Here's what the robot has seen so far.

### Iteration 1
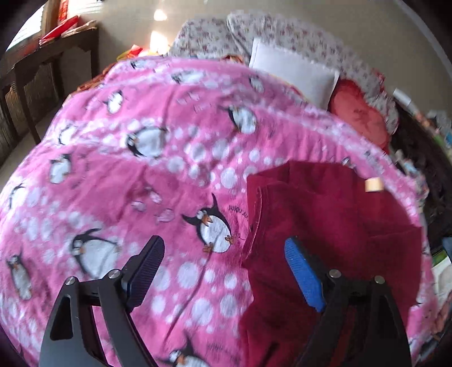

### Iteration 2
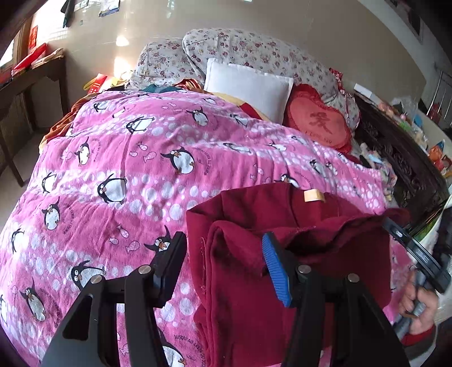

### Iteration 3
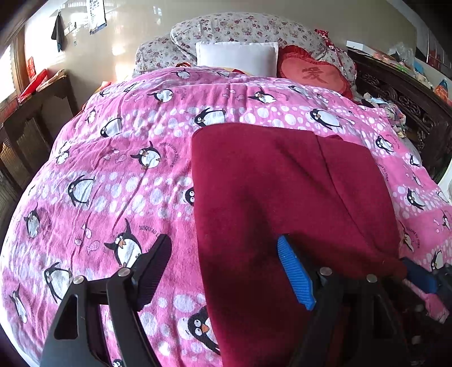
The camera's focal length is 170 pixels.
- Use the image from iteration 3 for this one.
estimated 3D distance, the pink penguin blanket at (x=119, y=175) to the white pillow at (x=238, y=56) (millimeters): 732
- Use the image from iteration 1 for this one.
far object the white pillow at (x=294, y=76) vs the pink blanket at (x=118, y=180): white pillow
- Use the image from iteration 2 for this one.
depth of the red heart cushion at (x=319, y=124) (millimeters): 692
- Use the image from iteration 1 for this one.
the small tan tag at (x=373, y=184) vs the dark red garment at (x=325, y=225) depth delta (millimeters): 42
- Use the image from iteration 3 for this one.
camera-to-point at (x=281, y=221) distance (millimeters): 113
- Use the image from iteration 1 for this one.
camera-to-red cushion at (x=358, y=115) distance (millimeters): 560
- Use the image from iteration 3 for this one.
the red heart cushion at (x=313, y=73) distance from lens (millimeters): 617
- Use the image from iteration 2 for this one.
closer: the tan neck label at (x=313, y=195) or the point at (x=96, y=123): tan neck label at (x=313, y=195)
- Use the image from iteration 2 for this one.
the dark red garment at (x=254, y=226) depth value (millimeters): 239
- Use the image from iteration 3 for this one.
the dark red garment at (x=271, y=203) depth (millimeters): 119
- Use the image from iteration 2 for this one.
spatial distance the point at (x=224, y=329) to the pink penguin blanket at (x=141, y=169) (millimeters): 229
